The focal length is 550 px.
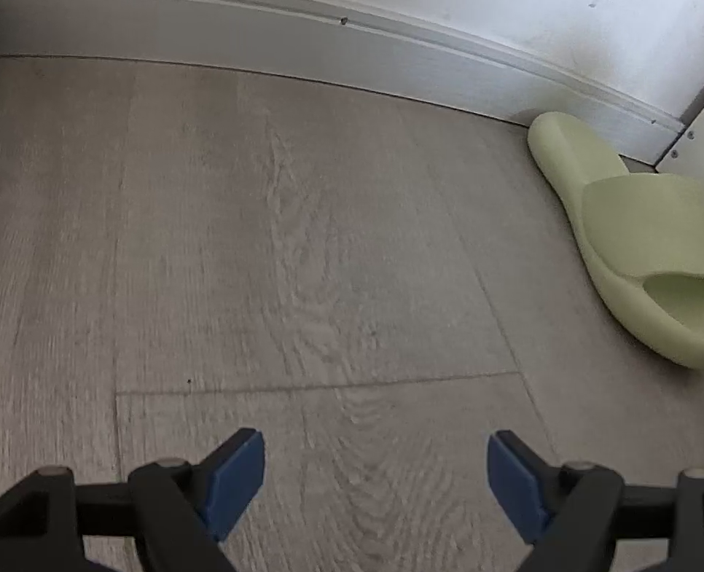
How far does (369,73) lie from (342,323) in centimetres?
21.7

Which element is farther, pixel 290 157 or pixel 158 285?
pixel 290 157

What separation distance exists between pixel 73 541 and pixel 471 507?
0.599ft

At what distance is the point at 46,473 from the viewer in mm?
85

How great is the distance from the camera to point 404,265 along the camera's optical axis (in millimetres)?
288

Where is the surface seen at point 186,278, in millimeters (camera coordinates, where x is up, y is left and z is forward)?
(4, 74, 236)

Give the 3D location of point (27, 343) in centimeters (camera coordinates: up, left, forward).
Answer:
(-2.2, 13.0, 18.9)

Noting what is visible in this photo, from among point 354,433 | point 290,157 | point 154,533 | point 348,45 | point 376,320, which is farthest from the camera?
point 348,45

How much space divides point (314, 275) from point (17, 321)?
0.459 ft

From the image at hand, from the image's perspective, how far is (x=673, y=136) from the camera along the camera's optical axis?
503 millimetres

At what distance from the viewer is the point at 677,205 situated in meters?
0.322

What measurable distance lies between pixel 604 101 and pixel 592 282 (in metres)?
0.213

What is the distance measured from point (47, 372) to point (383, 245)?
181 mm

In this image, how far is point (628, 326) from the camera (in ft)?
1.041

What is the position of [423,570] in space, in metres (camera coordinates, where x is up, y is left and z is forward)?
(-0.110, -0.027, 0.189)

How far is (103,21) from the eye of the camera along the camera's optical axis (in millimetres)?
294

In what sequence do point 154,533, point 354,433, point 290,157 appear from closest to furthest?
point 154,533 → point 354,433 → point 290,157

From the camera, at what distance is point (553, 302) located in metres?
0.314

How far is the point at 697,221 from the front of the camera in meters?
0.321

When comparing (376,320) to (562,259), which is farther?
(562,259)

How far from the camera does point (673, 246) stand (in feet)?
1.015

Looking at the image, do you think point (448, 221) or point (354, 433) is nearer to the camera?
point (354, 433)

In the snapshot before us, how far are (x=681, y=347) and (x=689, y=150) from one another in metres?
0.317
